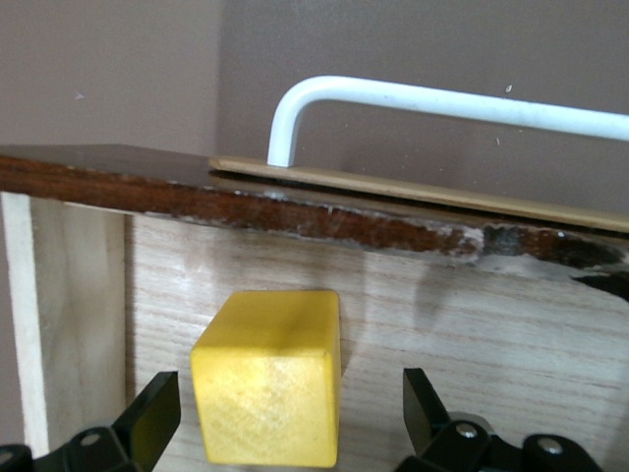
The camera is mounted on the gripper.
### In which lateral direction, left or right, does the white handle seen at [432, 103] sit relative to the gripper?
Right.

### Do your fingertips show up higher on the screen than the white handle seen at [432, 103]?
No.

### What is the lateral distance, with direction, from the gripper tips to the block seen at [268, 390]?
7 mm to the left.

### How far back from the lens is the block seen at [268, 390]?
Approximately 134 mm.

